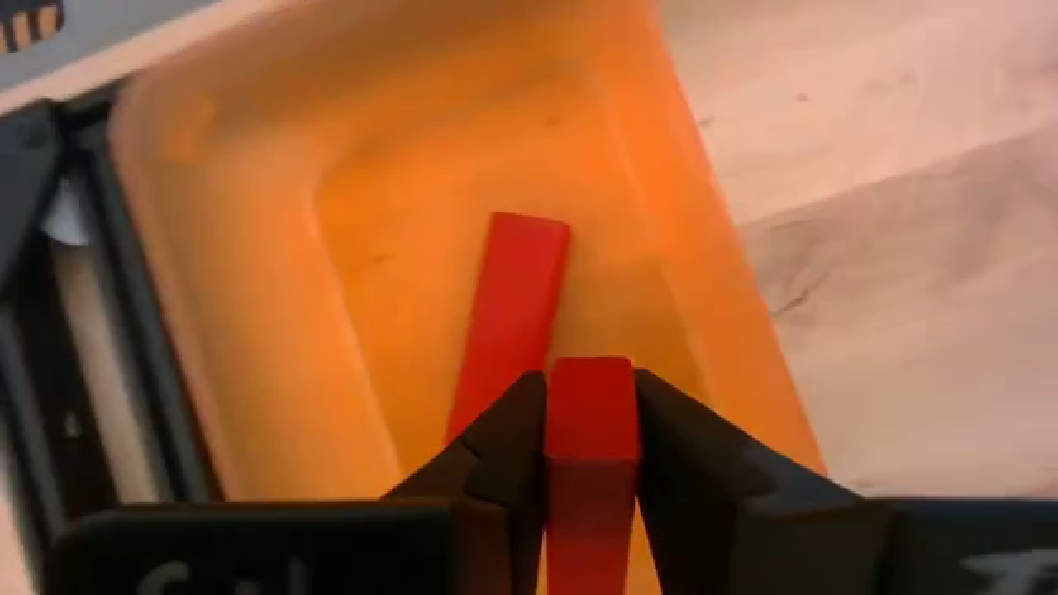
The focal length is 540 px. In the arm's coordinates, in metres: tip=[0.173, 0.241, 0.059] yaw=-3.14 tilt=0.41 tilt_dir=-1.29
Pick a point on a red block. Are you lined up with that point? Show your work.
Red block: at (590, 412)
Where the gripper would land: (583, 396)
Offset right in the picture ~ 0.002 m
Offset up in the picture ~ 0.000 m
Picture right, in the arm's axes = (cos(yaw), sin(yaw)) = (cos(-3.14), sin(-3.14)) = (-1.000, -0.002)
Picture up, in the arm's axes = (-sin(yaw), cos(yaw)) = (0.002, -1.000)
Move = offset right * picture right + offset up * picture up = 0.002 * (-1.000, -0.002) + 0.000 * (0.002, -1.000) = (-0.002, 0.000) m
Target = tip + move = (0.173, 0.241) + (-0.002, 0.000) = (0.171, 0.241) m
Length of the move = sqrt((-0.002)**2 + 0.000**2) = 0.002 m
Lined up (within 0.02 m)? 0.002 < 0.02, so yes
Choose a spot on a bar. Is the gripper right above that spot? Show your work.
Bar: at (511, 314)
Where the gripper would land: (583, 396)
Offset right in the picture ~ -0.024 m
Offset up in the picture ~ 0.018 m
Picture right, in the arm's axes = (cos(yaw), sin(yaw)) = (cos(-3.14), sin(-3.14)) = (-1.000, -0.002)
Picture up, in the arm's axes = (-sin(yaw), cos(yaw)) = (0.002, -1.000)
Move = offset right * picture right + offset up * picture up = -0.024 * (-1.000, -0.002) + 0.018 * (0.002, -1.000) = (0.024, -0.018) m
Target = tip + move = (0.173, 0.241) + (0.024, -0.018) = (0.197, 0.223) m
Length of the move = sqrt(0.024**2 + (-0.018)**2) = 0.030 m
Lined up (within 0.02 m)? 0.030 >= 0.02, so no
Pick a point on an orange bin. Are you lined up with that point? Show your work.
Orange bin: at (248, 248)
Where the gripper would land: (583, 396)
Offset right in the picture ~ -0.116 m
Offset up in the picture ~ 0.041 m
Picture right, in the arm's axes = (cos(yaw), sin(yaw)) = (cos(-3.14), sin(-3.14)) = (-1.000, -0.002)
Picture up, in the arm's axes = (-sin(yaw), cos(yaw)) = (0.002, -1.000)
Move = offset right * picture right + offset up * picture up = -0.116 * (-1.000, -0.002) + 0.041 * (0.002, -1.000) = (0.116, -0.041) m
Target = tip + move = (0.173, 0.241) + (0.116, -0.041) = (0.289, 0.200) m
Length of the move = sqrt(0.116**2 + (-0.041)**2) = 0.123 m
Lined up (within 0.02 m)? 0.123 >= 0.02, so no
